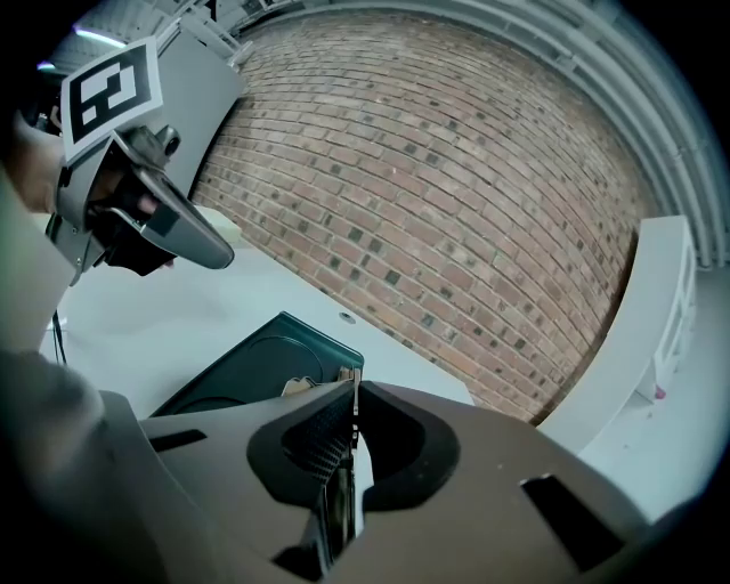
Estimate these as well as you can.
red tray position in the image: Not found.
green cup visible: No.
